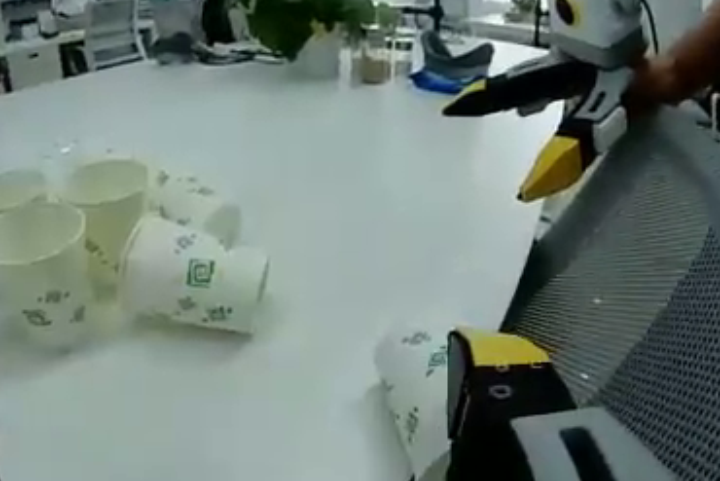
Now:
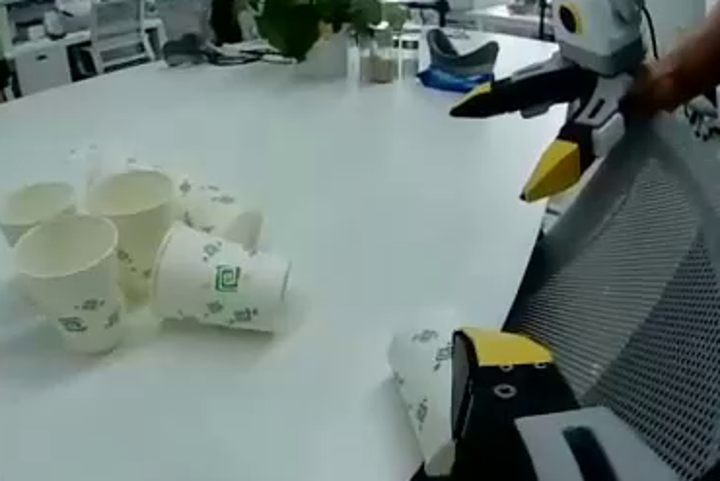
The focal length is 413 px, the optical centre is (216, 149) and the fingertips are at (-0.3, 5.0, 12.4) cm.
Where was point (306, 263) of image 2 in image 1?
[287, 262]
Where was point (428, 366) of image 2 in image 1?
[420, 371]
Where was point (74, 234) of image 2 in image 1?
[40, 222]
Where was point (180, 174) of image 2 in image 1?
[157, 165]
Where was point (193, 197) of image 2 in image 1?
[170, 188]
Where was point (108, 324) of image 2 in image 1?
[73, 318]
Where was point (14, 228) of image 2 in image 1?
out of view
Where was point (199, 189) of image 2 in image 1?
[176, 181]
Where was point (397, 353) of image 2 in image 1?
[386, 357]
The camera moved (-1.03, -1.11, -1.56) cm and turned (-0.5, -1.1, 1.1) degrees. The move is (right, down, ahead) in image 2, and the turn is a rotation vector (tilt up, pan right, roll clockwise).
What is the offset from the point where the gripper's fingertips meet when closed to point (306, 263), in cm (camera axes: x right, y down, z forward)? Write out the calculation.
Match in image 1: (287, 262)
Lens distortion: small
Without the rotation = (287, 262) rotated by (0.5, 1.1, -1.1) degrees = (297, 257)
Disparity in x = 297 - 306 = -9 px, too small to triangulate
Depth by eye ≈ 33.7 cm
Right of the camera ≈ 7.7 cm
Down from the camera ≈ 9.8 cm
Offset = (right, down, depth) - fingertips = (7.7, 9.8, 33.7) - (-0.3, 5.0, 12.4) = (8.0, 4.8, 21.3) cm
Between the fingers? no
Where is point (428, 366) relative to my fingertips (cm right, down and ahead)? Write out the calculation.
Match in image 1: (420, 371)
Lens distortion: too large to triangulate
Depth by eye ≈ 17.3 cm
Right of the camera ≈ 11.1 cm
Down from the camera ≈ 11.3 cm
Offset = (right, down, depth) - fingertips = (11.1, 11.3, 17.3) - (-0.3, 5.0, 12.4) = (11.4, 6.3, 4.9) cm
Between the fingers? no
